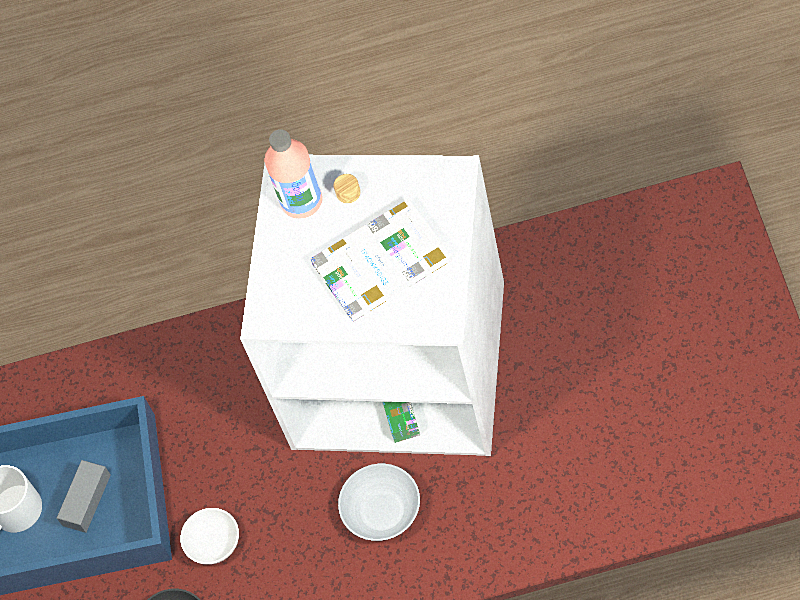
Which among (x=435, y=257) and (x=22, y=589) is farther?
(x=22, y=589)

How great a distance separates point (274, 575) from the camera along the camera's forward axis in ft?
10.910

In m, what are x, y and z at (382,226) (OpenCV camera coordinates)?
(-0.026, -0.108, 3.091)

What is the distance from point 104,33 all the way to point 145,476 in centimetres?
182.6

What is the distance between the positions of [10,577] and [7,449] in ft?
0.831

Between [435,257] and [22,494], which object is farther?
[22,494]

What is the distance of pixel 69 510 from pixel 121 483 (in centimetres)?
10.0

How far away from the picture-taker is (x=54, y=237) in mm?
4743

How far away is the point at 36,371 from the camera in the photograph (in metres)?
3.552

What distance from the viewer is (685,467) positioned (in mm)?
3314

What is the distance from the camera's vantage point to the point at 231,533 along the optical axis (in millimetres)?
3358

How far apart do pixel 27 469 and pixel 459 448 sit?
28.20 inches

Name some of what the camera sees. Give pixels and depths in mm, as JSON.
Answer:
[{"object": "bowl", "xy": [379, 502], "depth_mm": 3354}]

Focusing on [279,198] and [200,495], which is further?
[200,495]

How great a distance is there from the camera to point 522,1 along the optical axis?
486.3cm

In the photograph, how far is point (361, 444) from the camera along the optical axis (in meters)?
3.399

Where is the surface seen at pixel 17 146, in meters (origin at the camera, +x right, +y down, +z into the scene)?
(-0.885, -0.355, 4.870)

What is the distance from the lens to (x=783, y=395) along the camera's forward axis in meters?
3.348
